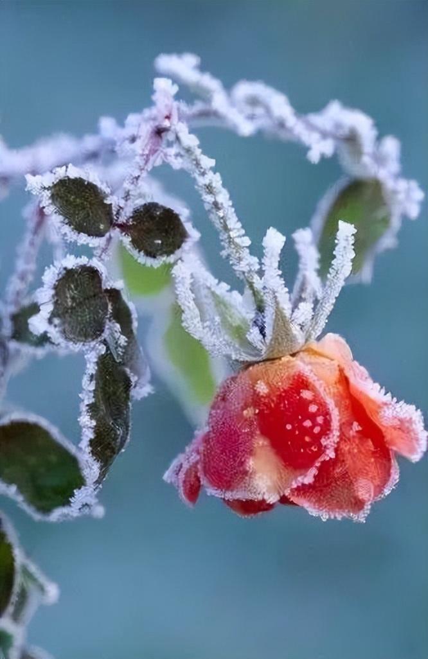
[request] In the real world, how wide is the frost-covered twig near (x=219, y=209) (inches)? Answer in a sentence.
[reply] My estimate is 0.2 inches.
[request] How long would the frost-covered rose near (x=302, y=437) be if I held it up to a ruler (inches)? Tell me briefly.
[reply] Looks like 2.0 inches.
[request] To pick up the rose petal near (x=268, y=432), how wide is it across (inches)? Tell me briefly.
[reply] 1.2 inches wide.
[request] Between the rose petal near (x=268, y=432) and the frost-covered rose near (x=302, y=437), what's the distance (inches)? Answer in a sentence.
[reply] I'd say 0.3 inches.
